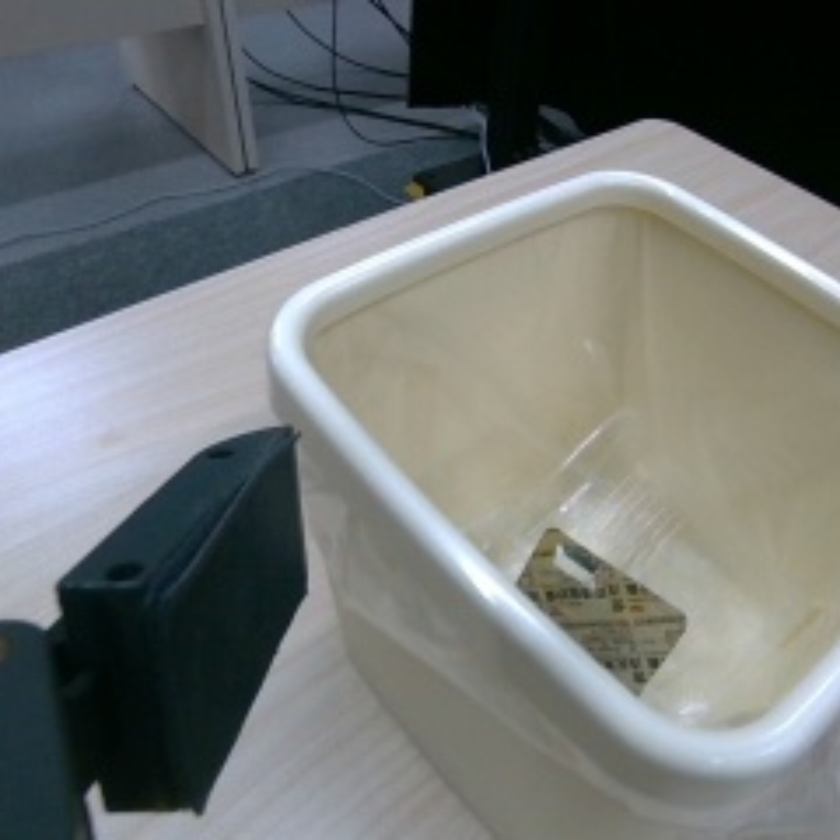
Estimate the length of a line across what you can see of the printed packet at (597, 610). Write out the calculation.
Real size ≈ 5.6 cm
Edge pixels: (527, 564), (667, 657)
Size in pixels = sqrt((667 - 527)^2 + (657 - 564)^2) = 168 px
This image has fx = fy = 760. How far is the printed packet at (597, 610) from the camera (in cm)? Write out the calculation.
Depth = focal length * real size / size in pixels = 760 * 5.6 / 168 = 25.3 cm
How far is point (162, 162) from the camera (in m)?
1.708
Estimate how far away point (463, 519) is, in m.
0.312
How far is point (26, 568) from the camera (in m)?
0.301
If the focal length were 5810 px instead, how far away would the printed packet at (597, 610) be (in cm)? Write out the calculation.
Depth = focal length * real size / size in pixels = 5810 * 5.6 / 168 = 193.7 cm
